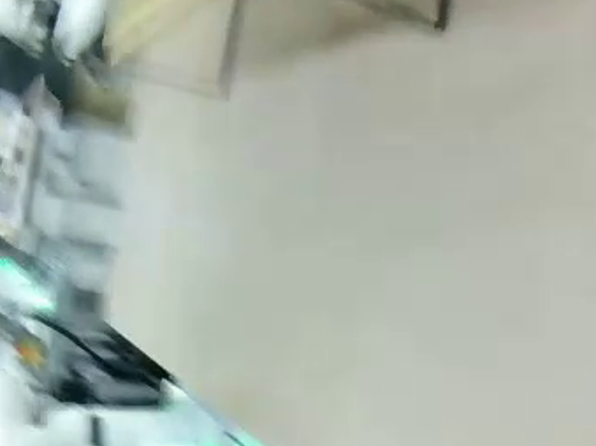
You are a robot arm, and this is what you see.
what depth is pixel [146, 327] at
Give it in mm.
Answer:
In this image, the depth of pixel [146, 327] is roughly 953 millimeters.
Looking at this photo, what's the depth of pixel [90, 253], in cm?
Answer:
Pixel [90, 253] is at a depth of 267.4 centimeters.
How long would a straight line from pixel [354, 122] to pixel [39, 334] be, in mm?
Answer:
The distance from pixel [354, 122] to pixel [39, 334] is 2231 millimeters.
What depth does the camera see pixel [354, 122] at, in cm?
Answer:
In camera coordinates, pixel [354, 122] has a depth of 57.0 centimeters.
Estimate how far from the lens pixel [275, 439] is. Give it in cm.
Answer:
Pixel [275, 439] lies at roughly 59.1 centimeters from the camera.
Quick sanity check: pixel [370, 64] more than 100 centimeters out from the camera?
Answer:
No
